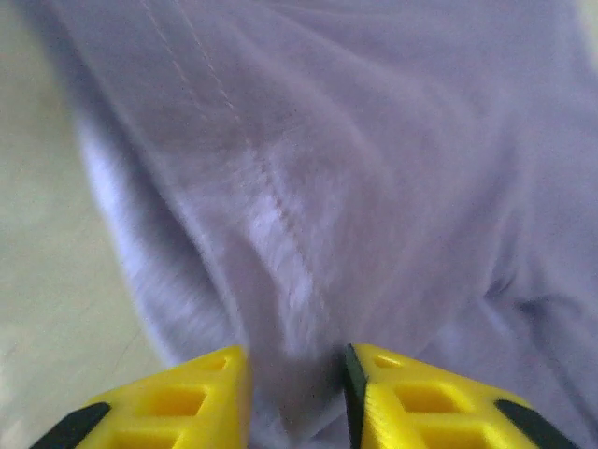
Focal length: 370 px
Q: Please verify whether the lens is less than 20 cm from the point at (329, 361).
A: Yes.
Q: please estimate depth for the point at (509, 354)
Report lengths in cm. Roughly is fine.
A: Approximately 14 cm.
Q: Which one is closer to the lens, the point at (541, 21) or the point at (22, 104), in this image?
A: The point at (22, 104).
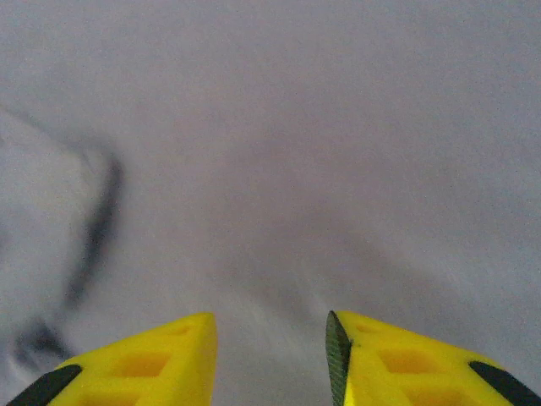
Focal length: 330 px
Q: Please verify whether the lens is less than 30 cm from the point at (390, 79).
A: Yes.
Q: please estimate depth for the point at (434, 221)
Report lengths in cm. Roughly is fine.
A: Approximately 11 cm.
